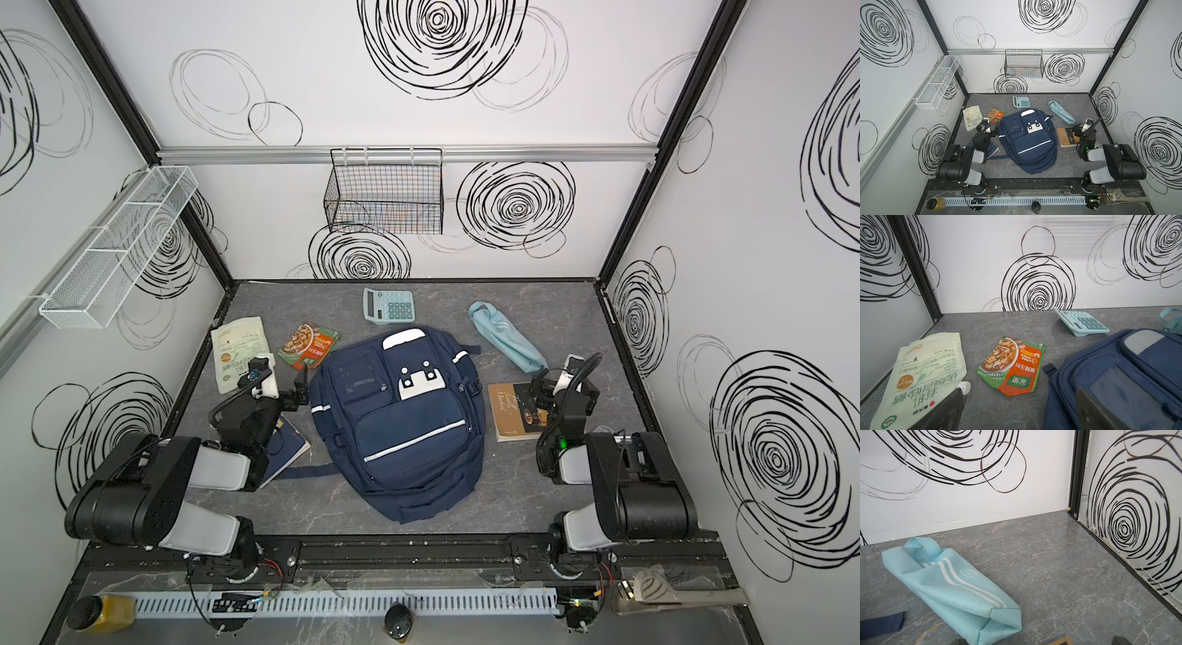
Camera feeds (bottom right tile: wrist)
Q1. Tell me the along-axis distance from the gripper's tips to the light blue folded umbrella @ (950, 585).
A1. Only counting the approach direction, the light blue folded umbrella @ (950, 585) is forward of the fingertip plane by 91mm.

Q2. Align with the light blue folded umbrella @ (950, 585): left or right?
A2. Relative to my fingers, the light blue folded umbrella @ (950, 585) is on my left.

